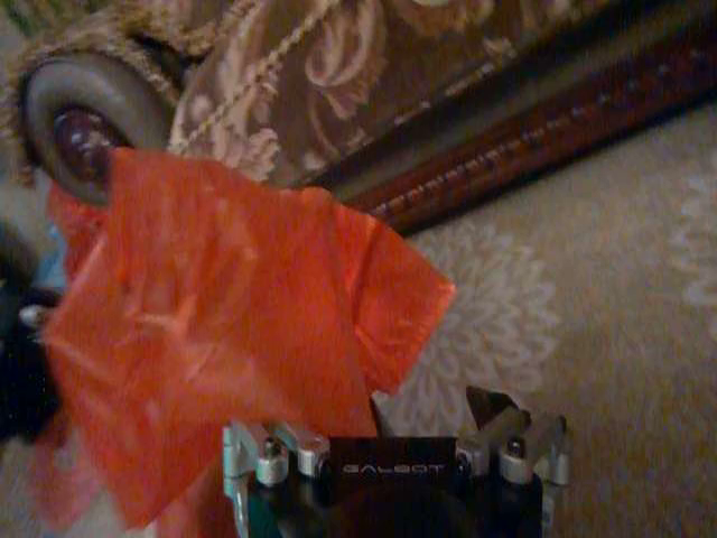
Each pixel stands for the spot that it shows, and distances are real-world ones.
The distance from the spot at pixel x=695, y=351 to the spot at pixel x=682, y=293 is 7 centimetres.
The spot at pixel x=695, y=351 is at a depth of 46 centimetres.
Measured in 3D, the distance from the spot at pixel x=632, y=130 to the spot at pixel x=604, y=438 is 50 centimetres.
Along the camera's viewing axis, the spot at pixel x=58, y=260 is 115 centimetres out.
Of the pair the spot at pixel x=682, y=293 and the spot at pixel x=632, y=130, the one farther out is the spot at pixel x=632, y=130.
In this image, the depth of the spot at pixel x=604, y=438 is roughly 45 centimetres.
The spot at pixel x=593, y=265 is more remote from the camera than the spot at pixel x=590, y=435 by 13 centimetres.
